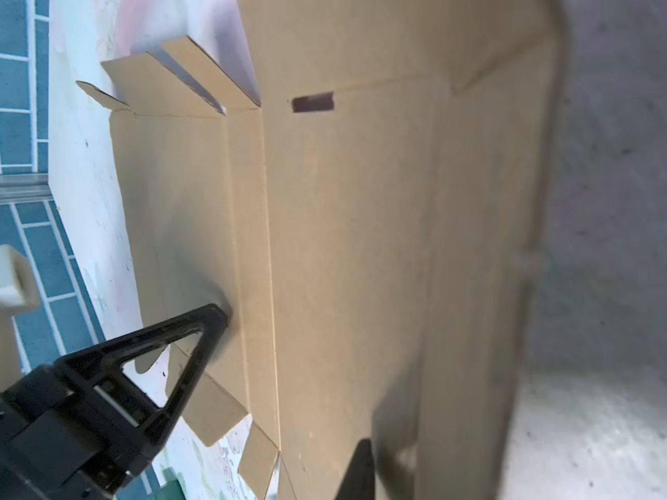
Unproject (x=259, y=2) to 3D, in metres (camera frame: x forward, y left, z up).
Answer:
(0.147, 0.027, 0.092)

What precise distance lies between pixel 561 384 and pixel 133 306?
46.1cm

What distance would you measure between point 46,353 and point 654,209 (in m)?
0.77

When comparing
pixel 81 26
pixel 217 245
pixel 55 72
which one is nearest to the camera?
pixel 217 245

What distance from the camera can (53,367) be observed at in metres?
0.20

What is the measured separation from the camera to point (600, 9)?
7.4 cm

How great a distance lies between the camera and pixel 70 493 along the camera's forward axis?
17.5cm

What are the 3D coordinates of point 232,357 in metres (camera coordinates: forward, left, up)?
(0.249, 0.066, -0.069)

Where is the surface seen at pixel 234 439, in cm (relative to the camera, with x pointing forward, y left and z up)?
(30.1, 7.8, -14.6)

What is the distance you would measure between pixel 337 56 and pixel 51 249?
753mm

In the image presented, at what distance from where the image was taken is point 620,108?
2.93 inches

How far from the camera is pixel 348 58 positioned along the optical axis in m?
0.10

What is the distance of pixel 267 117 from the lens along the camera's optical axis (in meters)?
0.16

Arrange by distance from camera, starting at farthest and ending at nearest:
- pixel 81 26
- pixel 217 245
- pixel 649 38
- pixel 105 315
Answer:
pixel 105 315 → pixel 81 26 → pixel 217 245 → pixel 649 38

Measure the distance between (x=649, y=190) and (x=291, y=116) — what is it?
4.76 inches

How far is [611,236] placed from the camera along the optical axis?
0.262 feet

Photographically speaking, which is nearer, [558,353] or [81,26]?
[558,353]

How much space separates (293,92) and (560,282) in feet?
0.37

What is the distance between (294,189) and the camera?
5.94 inches

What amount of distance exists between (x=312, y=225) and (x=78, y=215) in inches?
21.12

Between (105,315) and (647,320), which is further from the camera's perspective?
(105,315)

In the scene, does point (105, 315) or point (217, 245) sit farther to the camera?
point (105, 315)

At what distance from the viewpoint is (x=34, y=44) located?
1.656 feet
